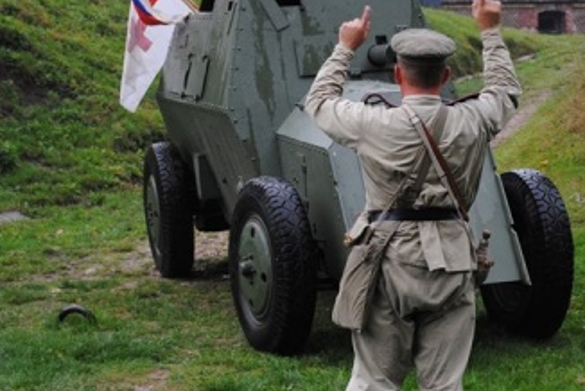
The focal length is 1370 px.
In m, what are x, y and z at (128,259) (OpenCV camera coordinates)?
(-1.48, 0.57, 12.54)

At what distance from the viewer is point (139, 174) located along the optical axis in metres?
18.1

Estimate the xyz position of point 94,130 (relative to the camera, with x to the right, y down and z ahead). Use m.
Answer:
(-2.71, -0.90, 18.97)

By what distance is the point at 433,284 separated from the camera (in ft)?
18.3

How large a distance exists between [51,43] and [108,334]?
12.6m

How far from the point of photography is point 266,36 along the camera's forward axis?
9.31 meters

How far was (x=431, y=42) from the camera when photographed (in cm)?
561

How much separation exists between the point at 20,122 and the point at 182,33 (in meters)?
8.05

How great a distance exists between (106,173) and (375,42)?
29.1 feet

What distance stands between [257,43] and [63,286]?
304cm

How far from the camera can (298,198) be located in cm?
823

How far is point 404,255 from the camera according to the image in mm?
5600

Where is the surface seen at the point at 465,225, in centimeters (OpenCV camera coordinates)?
(73, 13, 573)

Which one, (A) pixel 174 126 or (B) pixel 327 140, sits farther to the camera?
(A) pixel 174 126

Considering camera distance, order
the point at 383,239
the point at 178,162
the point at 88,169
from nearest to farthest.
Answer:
the point at 383,239 < the point at 178,162 < the point at 88,169

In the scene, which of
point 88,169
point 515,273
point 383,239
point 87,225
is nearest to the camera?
point 383,239

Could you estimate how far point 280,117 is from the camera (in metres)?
9.21

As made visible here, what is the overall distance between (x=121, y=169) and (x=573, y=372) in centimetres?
1100

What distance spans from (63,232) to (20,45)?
6901mm

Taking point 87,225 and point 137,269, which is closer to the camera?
point 137,269

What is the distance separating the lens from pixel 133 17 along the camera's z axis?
11702 millimetres

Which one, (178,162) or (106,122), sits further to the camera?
(106,122)

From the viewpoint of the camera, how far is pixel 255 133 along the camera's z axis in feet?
30.2
